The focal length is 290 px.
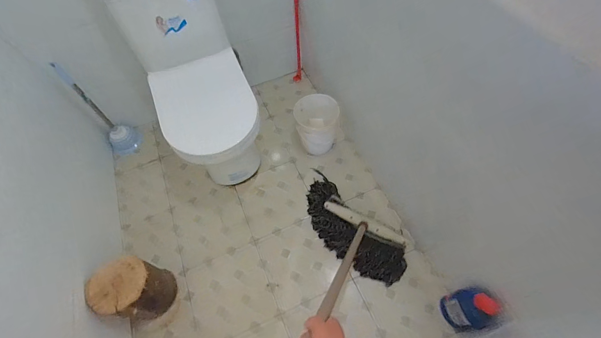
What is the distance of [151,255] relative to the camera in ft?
3.95

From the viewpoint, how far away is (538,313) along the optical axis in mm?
697

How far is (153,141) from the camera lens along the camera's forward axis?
1542 millimetres

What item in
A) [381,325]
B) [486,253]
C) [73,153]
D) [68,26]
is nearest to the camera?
[486,253]

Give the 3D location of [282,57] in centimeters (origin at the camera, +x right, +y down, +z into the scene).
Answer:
(-10.0, -61.5, 161.0)

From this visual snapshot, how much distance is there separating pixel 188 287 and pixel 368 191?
844 millimetres

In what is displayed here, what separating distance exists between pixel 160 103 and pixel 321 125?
70.8 cm

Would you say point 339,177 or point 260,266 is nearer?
point 260,266

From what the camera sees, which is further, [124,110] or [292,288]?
[124,110]

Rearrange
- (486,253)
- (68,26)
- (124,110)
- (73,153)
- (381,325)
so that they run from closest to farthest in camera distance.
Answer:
(486,253), (381,325), (68,26), (73,153), (124,110)

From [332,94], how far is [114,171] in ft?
3.84

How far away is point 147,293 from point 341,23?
47.89 inches

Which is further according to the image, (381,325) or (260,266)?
(260,266)

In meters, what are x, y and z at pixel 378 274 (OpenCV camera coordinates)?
(0.298, 0.403, 1.116)

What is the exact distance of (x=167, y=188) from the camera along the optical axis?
1370 mm

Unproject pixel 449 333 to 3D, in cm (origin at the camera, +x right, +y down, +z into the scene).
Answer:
(50.3, 55.5, 98.7)

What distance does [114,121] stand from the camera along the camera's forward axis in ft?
4.64

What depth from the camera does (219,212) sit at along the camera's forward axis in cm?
129.3

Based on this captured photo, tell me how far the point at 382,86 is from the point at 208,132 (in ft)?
2.40

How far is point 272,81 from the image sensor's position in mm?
1660

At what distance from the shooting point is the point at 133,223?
50.41 inches

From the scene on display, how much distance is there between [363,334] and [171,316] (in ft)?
2.30

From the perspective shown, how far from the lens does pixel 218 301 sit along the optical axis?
43.98 inches
